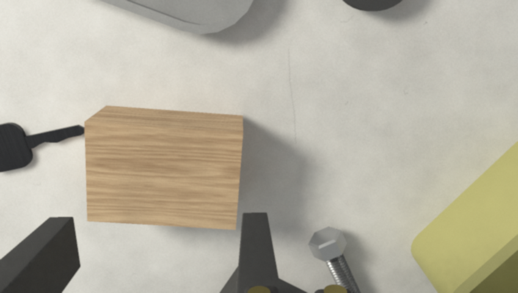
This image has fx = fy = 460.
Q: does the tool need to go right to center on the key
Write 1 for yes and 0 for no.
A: 0
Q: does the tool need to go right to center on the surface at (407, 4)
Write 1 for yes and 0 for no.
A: 1
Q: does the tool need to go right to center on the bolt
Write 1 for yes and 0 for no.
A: 1
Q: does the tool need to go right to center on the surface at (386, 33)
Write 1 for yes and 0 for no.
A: 1
